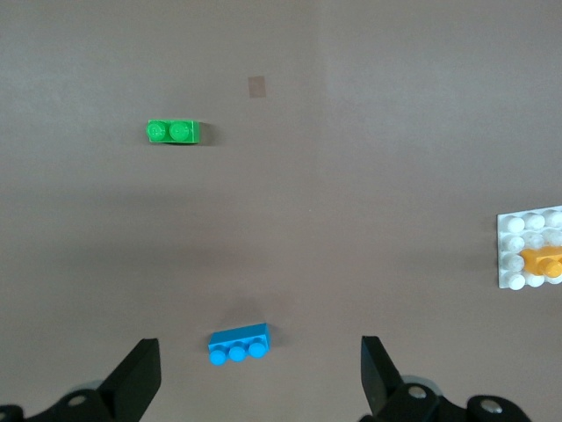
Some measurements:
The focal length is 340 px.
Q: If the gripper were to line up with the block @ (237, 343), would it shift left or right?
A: left
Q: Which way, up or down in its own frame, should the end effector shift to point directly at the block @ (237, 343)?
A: down
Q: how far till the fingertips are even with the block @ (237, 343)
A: about 36.4 centimetres
